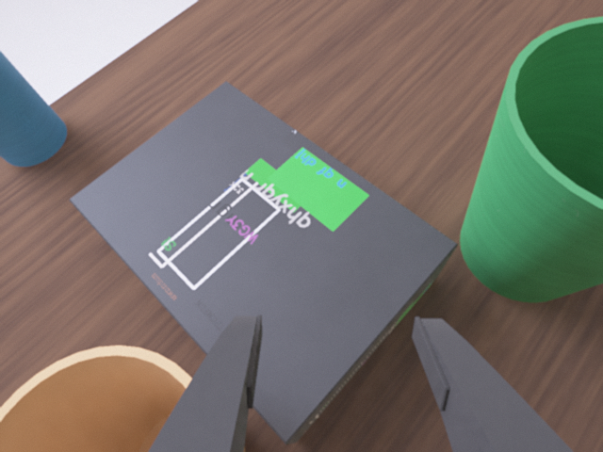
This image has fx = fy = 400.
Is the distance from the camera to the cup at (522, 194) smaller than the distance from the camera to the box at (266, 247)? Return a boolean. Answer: True
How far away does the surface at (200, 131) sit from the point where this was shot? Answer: 22.1 centimeters.
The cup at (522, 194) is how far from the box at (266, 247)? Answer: 10.6 centimeters.
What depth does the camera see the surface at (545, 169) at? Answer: 12.0 centimeters.
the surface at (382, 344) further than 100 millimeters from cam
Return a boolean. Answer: True
